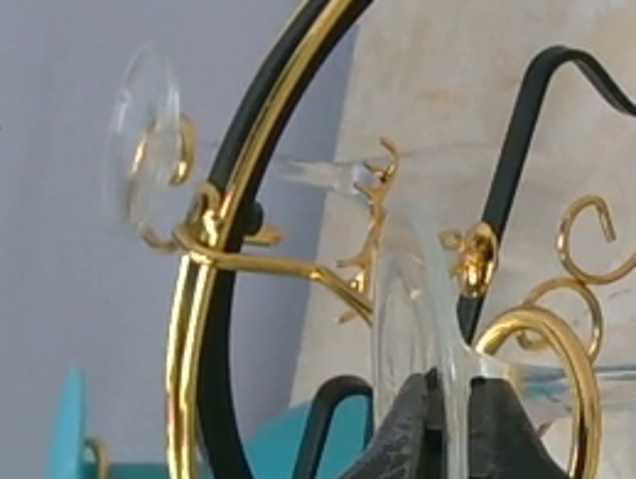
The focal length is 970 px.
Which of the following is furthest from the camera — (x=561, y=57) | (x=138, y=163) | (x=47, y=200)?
(x=47, y=200)

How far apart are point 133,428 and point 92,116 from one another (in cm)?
27.7

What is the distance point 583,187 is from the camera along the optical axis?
54.8cm

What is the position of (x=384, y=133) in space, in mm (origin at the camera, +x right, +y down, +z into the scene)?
(54, -84, 774)

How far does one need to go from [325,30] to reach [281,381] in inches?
28.55

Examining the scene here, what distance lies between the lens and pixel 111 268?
0.864 metres

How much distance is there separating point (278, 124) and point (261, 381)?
71.4cm

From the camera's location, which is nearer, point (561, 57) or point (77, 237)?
point (561, 57)

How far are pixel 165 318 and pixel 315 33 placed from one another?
676 millimetres

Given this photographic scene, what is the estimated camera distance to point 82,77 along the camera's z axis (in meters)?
0.826

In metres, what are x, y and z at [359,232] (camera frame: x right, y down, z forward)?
(0.036, -0.006, 0.796)

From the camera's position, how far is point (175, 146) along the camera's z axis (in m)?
0.342

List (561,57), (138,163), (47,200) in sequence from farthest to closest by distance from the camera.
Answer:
(47,200)
(138,163)
(561,57)

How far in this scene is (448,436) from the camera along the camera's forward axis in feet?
0.382

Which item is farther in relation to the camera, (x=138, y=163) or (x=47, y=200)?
(x=47, y=200)

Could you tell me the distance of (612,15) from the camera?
541 mm

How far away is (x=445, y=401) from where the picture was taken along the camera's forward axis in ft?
0.415

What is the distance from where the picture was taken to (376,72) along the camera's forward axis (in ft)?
2.622

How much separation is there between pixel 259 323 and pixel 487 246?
66.3 cm

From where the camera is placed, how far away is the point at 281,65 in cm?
24.0

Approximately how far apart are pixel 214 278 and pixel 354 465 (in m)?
0.142

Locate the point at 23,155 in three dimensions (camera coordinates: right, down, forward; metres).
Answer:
(-0.230, -0.066, 0.819)
